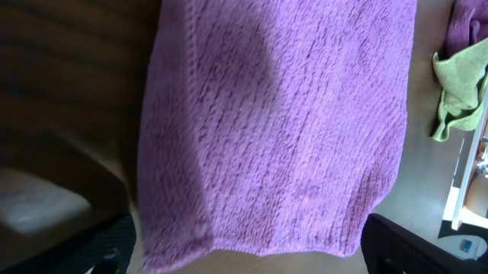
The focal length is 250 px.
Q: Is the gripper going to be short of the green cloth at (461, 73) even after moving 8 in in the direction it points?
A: Yes.
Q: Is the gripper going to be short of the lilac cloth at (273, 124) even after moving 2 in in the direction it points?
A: Yes.
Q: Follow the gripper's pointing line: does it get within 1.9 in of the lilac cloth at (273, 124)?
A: Yes.
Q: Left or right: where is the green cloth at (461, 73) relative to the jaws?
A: To reach the green cloth at (461, 73), the hand has to go right.
